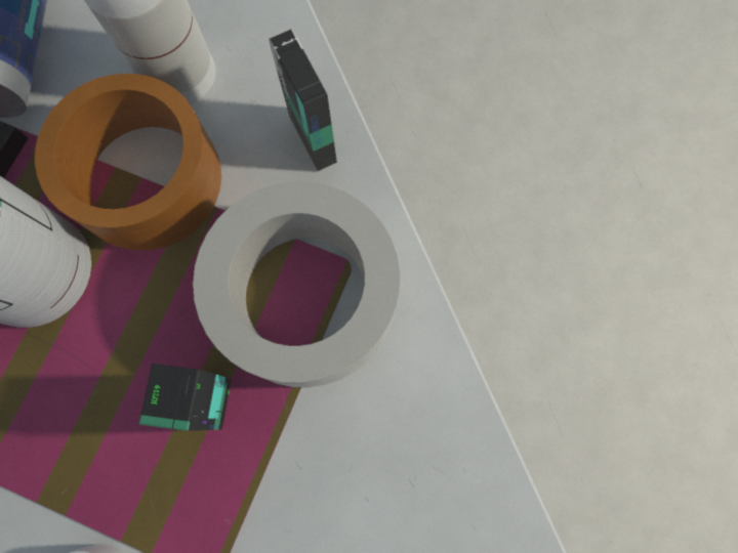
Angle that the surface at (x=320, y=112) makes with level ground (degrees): 90
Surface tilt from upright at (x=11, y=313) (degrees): 0
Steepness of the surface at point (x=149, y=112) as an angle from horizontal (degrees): 90
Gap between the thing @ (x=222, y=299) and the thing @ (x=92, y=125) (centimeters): 2.6
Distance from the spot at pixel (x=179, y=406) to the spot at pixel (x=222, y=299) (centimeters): 6.4
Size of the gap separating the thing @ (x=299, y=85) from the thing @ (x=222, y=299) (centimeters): 2.7
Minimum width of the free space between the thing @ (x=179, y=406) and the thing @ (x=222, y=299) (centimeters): 1.1
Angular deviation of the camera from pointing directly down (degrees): 13
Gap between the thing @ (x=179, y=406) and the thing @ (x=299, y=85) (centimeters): 14.5
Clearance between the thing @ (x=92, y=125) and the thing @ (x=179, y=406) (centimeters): 8.4
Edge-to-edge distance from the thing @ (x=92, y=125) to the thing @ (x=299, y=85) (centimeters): 5.4
